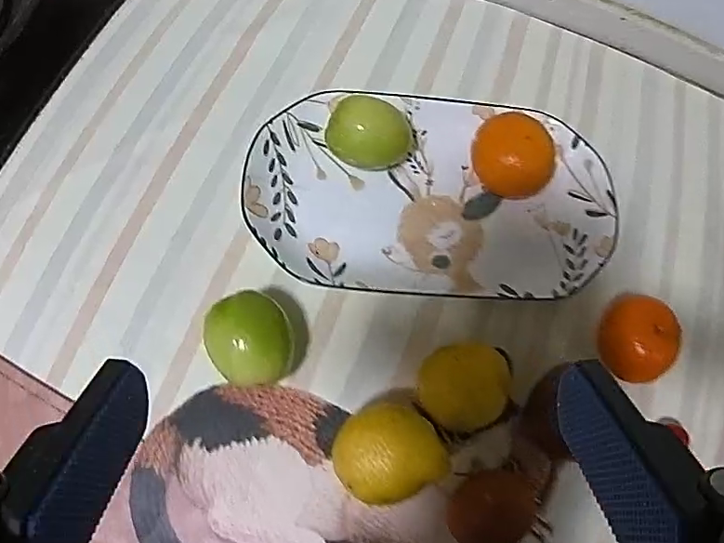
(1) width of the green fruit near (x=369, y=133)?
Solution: 6.1 centimetres
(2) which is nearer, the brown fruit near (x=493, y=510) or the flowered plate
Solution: the brown fruit
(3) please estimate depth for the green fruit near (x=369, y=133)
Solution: 38.1 centimetres
